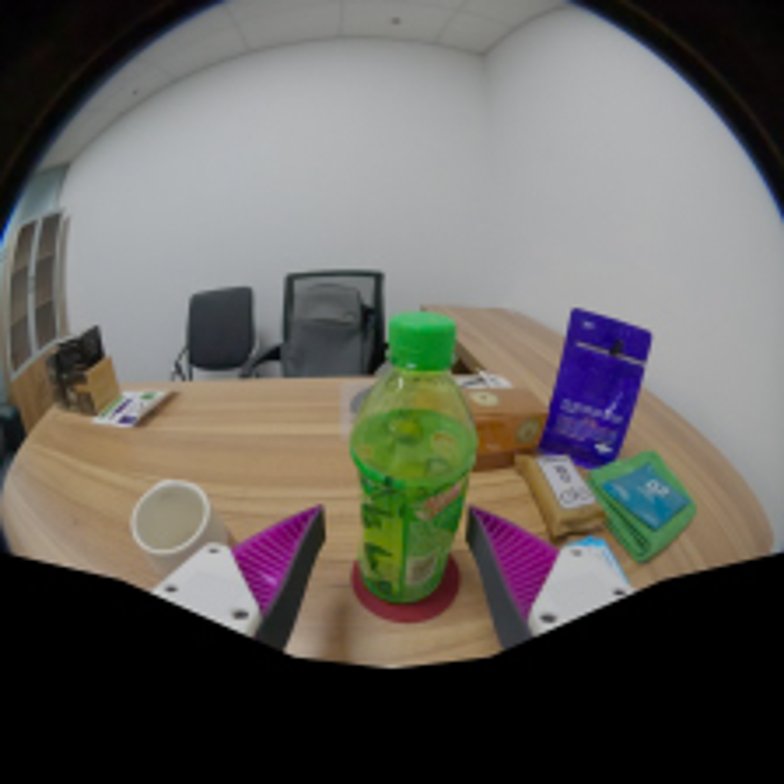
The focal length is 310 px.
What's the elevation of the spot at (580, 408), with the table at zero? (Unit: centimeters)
7.1
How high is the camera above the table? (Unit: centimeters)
23.1
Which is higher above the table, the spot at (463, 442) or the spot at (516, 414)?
spot at (463, 442)
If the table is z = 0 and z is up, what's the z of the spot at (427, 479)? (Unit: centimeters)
14.3
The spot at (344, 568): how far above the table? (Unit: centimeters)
0.0
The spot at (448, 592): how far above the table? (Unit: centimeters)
0.0
